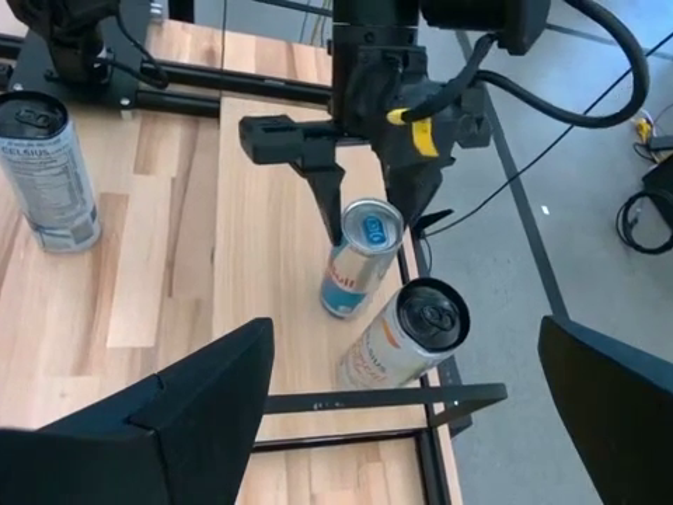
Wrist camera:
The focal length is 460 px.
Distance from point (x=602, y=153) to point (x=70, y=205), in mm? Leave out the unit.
2499
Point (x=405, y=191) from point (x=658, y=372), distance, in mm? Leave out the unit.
293
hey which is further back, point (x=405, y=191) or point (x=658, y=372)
point (x=405, y=191)
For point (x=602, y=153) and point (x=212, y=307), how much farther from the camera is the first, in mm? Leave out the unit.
1781
